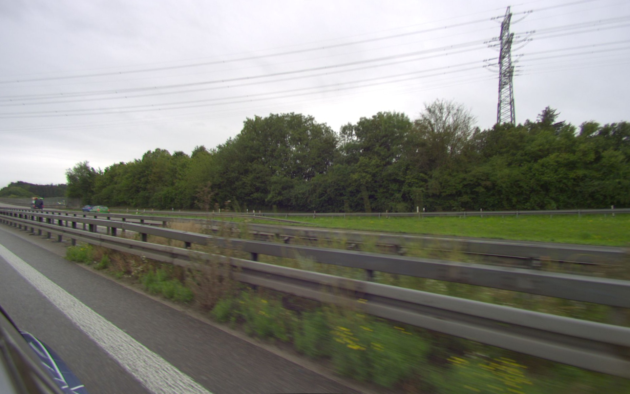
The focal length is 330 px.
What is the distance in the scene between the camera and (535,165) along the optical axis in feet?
116

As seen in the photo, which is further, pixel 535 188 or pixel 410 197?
pixel 410 197

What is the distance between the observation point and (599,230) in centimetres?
2077

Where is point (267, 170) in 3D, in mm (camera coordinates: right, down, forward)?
(-7343, -4268, 56203)

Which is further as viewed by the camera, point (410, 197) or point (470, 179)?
point (410, 197)

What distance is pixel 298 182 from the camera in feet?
180

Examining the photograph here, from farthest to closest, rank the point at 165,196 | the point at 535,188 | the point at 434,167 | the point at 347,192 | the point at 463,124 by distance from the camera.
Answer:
1. the point at 165,196
2. the point at 347,192
3. the point at 434,167
4. the point at 463,124
5. the point at 535,188

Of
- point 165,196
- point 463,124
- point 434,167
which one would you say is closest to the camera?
point 463,124

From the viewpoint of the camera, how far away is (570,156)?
109 feet

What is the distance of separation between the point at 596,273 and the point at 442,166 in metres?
39.8

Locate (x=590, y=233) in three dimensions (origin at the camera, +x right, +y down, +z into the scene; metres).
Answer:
(17.21, 2.26, 20.12)

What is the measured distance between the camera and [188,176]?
223ft

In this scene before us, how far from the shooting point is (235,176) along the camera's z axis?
5761cm

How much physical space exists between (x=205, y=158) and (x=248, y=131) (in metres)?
10.1

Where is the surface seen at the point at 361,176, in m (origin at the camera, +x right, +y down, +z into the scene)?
(7.27, -2.62, 46.25)

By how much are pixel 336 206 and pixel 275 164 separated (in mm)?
15767

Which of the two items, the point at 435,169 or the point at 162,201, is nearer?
the point at 435,169

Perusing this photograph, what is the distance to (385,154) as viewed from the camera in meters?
45.3

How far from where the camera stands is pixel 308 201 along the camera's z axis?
49.8m

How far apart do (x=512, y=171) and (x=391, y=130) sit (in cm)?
1501

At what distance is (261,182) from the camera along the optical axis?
55.9 m

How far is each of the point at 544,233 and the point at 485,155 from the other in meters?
22.6

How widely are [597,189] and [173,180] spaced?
72.1 meters
